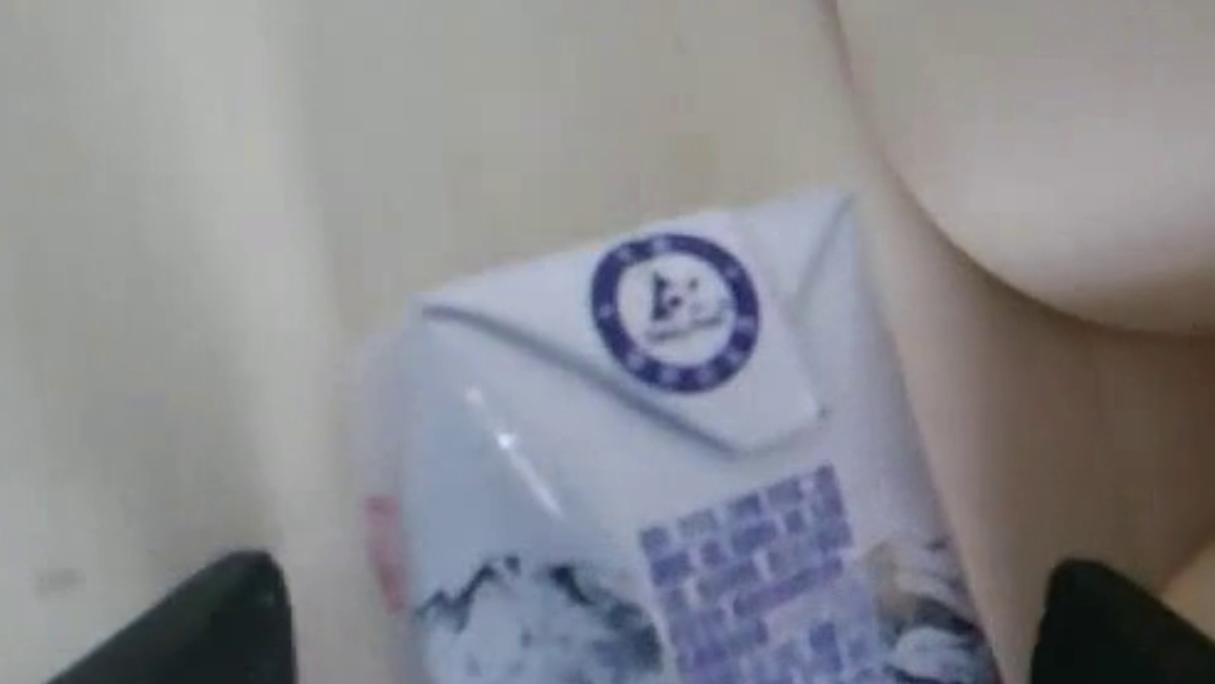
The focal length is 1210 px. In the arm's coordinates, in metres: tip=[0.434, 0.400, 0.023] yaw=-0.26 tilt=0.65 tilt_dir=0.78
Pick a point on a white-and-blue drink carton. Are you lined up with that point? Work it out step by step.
White-and-blue drink carton: at (705, 593)
Spot straight below the gripper: (669, 640)
Error right in the picture ≈ -0.010 m (measured in the arm's xy plane; from this camera angle, the point appears right of the landing spot)
Error up in the picture ≈ 0.006 m
Picture right, in the arm's axes = (cos(yaw), sin(yaw)) = (cos(-0.26), sin(-0.26)) = (0.966, -0.257)
Picture up, in the arm's axes = (-sin(yaw), cos(yaw)) = (0.257, 0.966)
Move = error right · picture right + error up · picture up = -0.010 · (0.966, -0.257) + 0.006 · (0.257, 0.966) = (-0.008, 0.008) m
Goal = tip + move = (0.434, 0.400) + (-0.008, 0.008) = (0.426, 0.408) m
Length of the move = √((-0.008)² + 0.008²) = 0.011 m
Lined up (within 0.02 m)? 0.011 < 0.02, so yes
